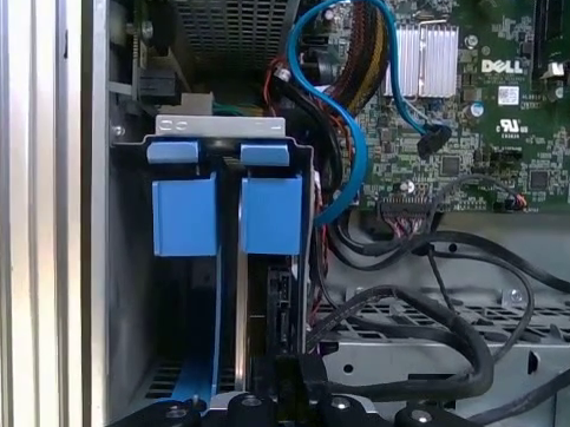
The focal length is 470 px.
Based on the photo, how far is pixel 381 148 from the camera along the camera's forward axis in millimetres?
300

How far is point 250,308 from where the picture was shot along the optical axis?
167 millimetres

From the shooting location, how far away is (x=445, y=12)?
0.985ft

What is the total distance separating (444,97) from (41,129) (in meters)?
0.265

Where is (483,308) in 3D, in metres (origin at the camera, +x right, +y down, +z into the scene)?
(0.128, 0.062, 0.310)

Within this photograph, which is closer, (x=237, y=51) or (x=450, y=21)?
(x=237, y=51)

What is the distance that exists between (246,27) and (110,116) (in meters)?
0.091

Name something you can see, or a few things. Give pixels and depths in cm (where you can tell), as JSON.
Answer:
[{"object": "blue cable", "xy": [355, 133]}, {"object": "disk", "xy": [273, 212], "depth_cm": 16.1}, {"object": "motherboard", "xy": [497, 80], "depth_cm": 30.5}]

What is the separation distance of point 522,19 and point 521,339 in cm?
19.8

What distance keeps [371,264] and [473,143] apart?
0.330 ft

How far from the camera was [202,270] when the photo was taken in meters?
0.301

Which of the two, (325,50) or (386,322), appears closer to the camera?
(386,322)

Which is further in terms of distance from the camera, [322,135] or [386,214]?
[386,214]

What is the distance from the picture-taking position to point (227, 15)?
0.653 feet

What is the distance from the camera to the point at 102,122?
14.4 centimetres

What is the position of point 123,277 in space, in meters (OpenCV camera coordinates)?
(-0.063, 0.025, 0.176)

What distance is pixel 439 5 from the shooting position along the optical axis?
300 mm

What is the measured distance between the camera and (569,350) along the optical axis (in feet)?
0.745
